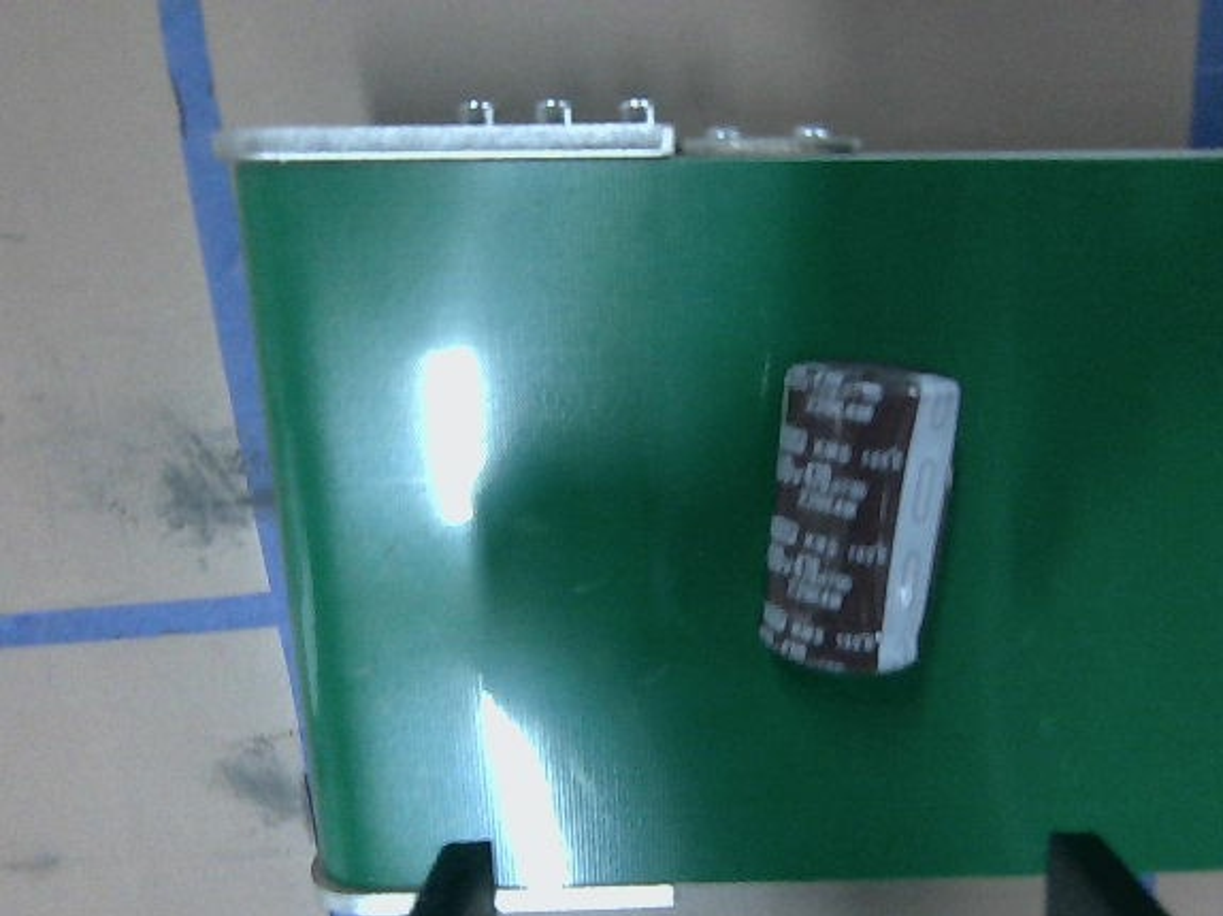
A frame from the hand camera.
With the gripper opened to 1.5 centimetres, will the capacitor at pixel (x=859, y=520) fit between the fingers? no
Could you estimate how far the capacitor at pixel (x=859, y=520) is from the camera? 18.6 centimetres
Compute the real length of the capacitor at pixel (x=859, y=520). 6.1 centimetres
